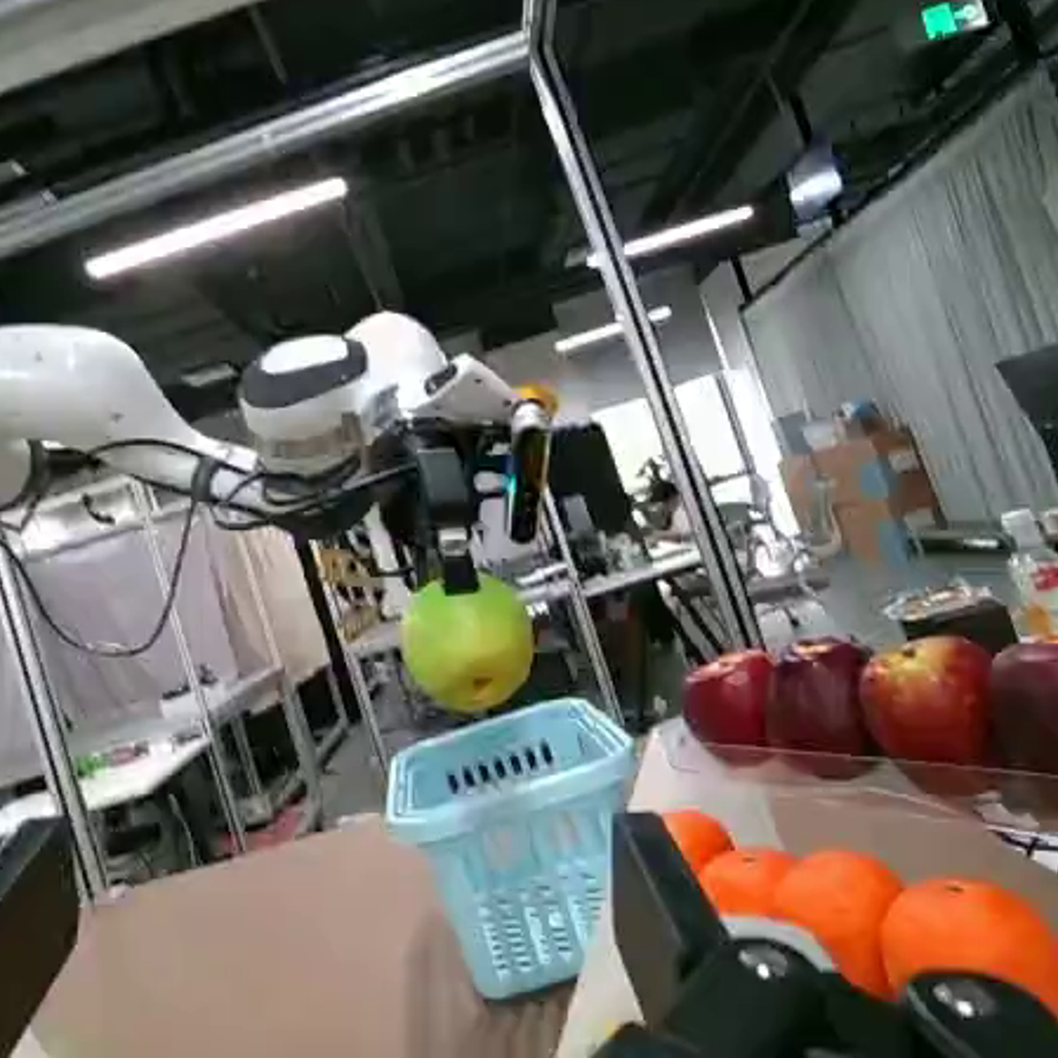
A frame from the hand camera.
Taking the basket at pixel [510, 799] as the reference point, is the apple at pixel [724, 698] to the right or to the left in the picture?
Right
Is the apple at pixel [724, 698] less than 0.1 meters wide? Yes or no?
Yes
